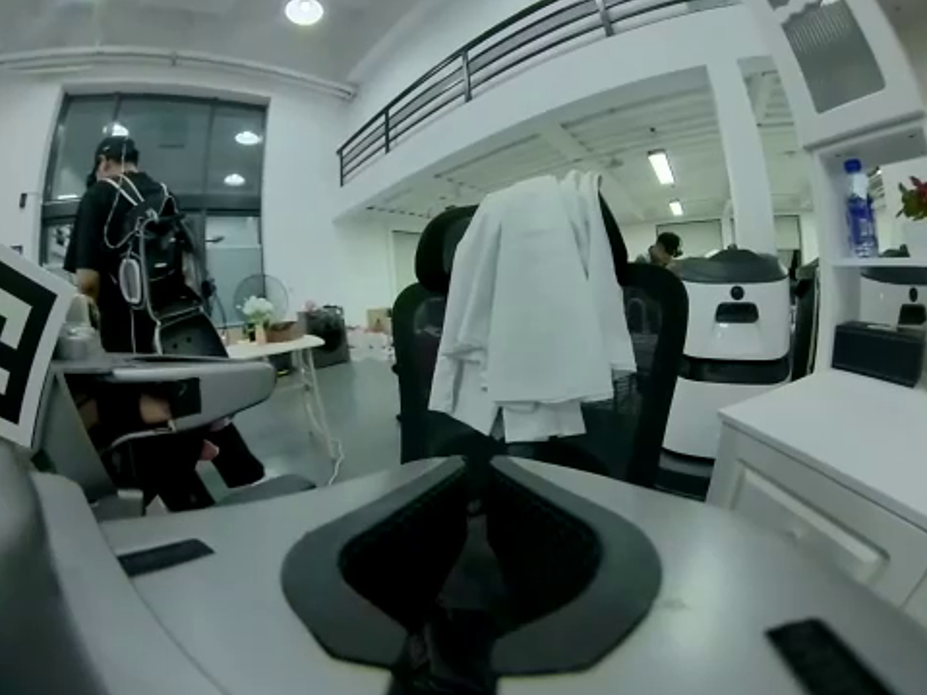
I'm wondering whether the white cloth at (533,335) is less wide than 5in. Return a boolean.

False

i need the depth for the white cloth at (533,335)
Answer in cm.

38.9cm

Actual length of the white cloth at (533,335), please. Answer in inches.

15.6in

